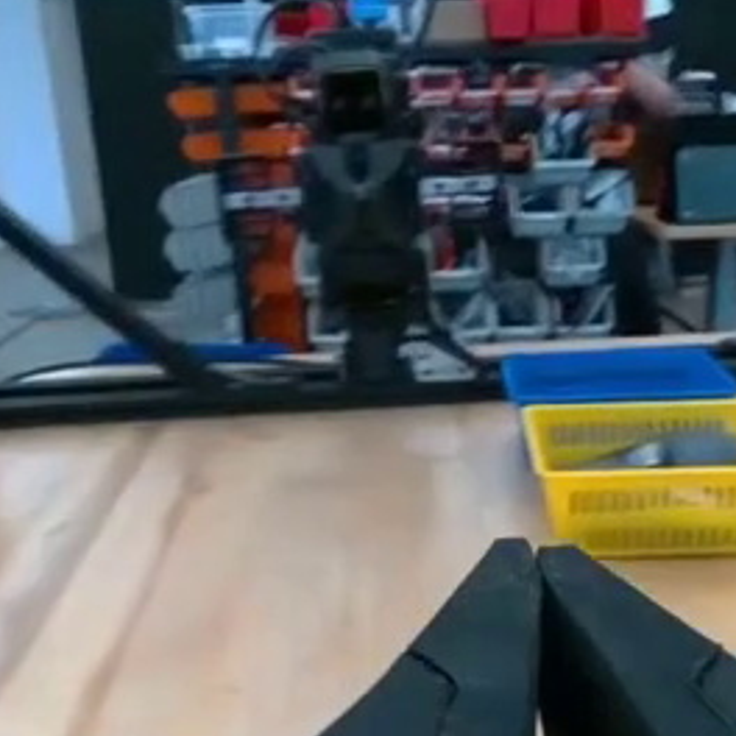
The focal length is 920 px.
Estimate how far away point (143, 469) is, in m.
0.61
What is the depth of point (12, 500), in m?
0.57
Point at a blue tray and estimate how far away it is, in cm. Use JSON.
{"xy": [673, 372], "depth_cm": 63.8}
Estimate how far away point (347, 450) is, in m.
0.63
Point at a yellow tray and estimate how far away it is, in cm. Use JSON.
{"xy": [673, 511], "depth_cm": 46.6}
